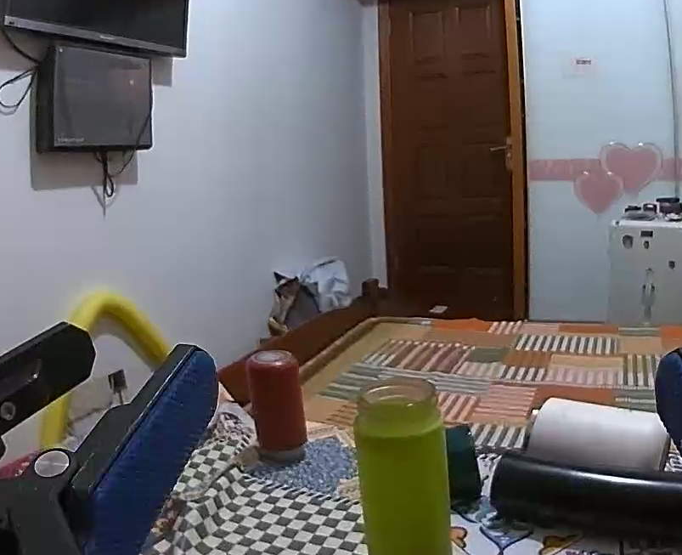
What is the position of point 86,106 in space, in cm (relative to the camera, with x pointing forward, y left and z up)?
(129.1, 72.9, 44.0)

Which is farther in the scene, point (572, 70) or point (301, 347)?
point (572, 70)

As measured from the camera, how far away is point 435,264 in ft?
10.295

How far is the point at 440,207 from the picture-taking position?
3053 mm

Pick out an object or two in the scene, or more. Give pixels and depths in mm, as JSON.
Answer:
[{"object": "white cup", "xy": [597, 436], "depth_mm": 436}, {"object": "green cup", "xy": [408, 492], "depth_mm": 320}, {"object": "black cup", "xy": [589, 484], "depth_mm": 384}]

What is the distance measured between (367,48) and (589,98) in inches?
60.13

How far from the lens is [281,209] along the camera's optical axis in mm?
2376

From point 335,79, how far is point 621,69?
5.011ft

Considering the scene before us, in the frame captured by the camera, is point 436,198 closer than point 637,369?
No

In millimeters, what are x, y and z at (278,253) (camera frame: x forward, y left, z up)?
(2366, 284, 103)

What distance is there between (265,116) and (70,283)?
1185 mm

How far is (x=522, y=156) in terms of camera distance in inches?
87.29

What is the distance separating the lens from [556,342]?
1377 mm

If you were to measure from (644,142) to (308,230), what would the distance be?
164.1 cm

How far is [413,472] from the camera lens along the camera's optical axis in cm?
31.8

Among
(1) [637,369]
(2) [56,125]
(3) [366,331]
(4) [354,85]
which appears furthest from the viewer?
(4) [354,85]

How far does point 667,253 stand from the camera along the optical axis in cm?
166.7

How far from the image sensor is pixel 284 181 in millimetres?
2395
